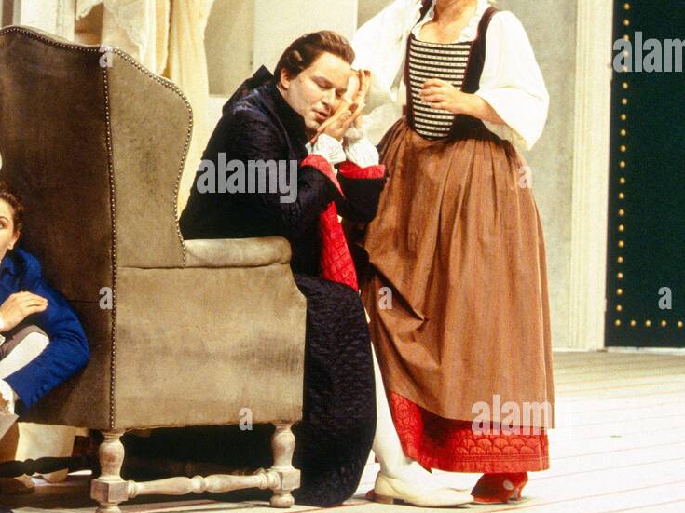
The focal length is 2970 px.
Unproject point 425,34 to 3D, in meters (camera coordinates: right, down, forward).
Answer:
(0.20, -0.55, 7.34)

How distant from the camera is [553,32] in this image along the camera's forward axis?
15538mm

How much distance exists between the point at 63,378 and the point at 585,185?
9.51 metres

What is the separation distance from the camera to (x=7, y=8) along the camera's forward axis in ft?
29.7

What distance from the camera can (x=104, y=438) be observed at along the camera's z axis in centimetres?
629

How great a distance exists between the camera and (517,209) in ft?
23.2

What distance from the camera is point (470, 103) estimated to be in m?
6.96

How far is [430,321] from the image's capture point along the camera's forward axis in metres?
7.10

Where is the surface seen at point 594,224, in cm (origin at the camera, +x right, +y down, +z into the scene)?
(130, -16, 1541)

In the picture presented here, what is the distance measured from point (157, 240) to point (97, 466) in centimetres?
91

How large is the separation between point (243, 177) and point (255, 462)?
0.74 meters

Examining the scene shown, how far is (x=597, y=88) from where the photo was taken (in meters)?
15.4

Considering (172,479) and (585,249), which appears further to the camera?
(585,249)

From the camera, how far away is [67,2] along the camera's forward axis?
9.34m

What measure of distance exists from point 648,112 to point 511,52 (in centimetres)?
851

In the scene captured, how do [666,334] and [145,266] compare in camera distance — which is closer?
[145,266]

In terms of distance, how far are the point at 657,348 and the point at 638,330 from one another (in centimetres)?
19

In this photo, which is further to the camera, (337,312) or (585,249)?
(585,249)

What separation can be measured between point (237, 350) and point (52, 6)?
305 cm

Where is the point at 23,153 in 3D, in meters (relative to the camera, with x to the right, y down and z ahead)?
(-0.70, -0.23, 6.46)

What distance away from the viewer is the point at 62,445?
25.0ft
